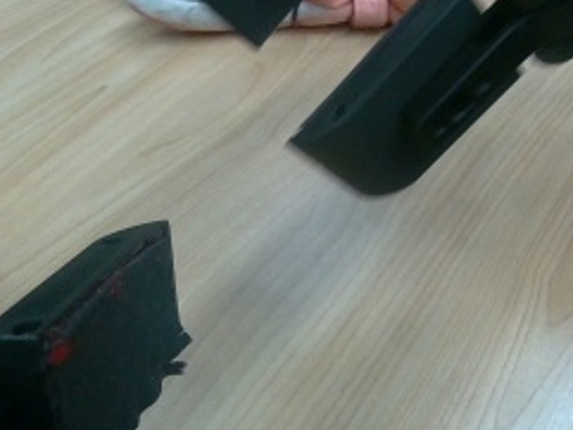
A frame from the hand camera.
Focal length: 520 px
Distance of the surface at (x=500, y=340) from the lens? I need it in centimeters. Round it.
~22 centimeters
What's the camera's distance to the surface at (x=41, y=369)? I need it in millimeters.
~64 millimeters
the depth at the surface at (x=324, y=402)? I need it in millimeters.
~213 millimeters
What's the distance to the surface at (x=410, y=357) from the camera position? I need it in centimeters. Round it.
~22 centimeters
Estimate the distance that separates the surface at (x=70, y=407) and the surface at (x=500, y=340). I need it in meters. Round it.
~0.20 meters
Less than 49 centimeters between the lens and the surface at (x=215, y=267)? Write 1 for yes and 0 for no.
1
